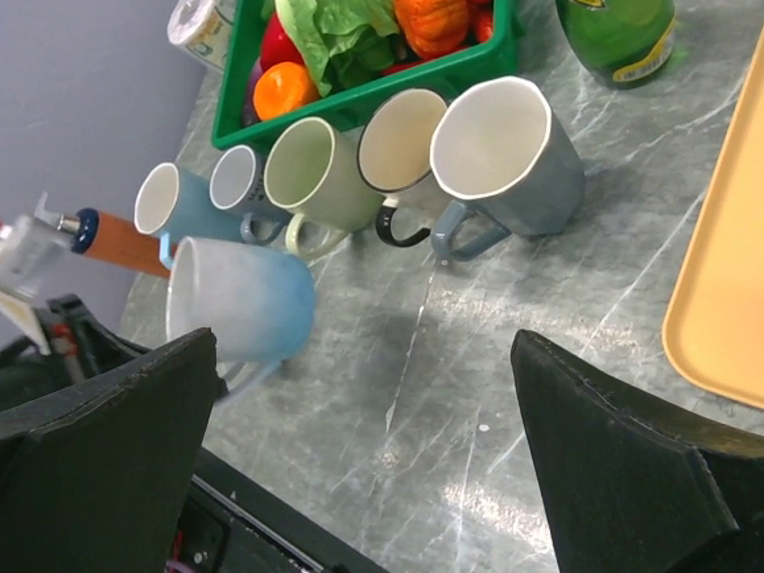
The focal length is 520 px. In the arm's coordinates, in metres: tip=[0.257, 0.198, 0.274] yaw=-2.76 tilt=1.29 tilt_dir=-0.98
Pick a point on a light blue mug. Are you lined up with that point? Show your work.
Light blue mug: at (174, 207)
Where the gripper would land if it went straight down: (610, 414)
Error right in the picture ≈ -0.363 m
Error up in the picture ≈ 0.217 m
Picture right, in the arm's axes = (cos(yaw), sin(yaw)) = (cos(-2.76), sin(-2.76)) = (-0.928, -0.372)
Picture up, in the arm's axes = (-sin(yaw), cos(yaw)) = (0.372, -0.928)
Move = error right × picture right + error up × picture up = -0.363 × (-0.928, -0.372) + 0.217 × (0.372, -0.928) = (0.418, -0.066) m
New position = tip + move = (0.257, 0.198) + (0.418, -0.066) = (0.675, 0.132) m
Length of the move = √(0.418² + (-0.066)²) = 0.423 m
Lined up (within 0.02 m)? 0.423 ≥ 0.02, so no
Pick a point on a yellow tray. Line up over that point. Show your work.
Yellow tray: at (729, 328)
Where the gripper would land if it went straight down: (610, 414)
Error right in the picture ≈ 0.077 m
Error up in the picture ≈ 0.047 m
Picture right, in the arm's axes = (cos(yaw), sin(yaw)) = (cos(-2.76), sin(-2.76)) = (-0.928, -0.372)
Picture up, in the arm's axes = (-sin(yaw), cos(yaw)) = (0.372, -0.928)
Move = error right × picture right + error up × picture up = 0.077 × (-0.928, -0.372) + 0.047 × (0.372, -0.928) = (-0.054, -0.072) m
New position = tip + move = (0.257, 0.198) + (-0.054, -0.072) = (0.203, 0.126) m
Length of the move = √((-0.054)² + (-0.072)²) = 0.090 m
Lined up before the move (within 0.02 m)? 0.090 ≥ 0.02, so no
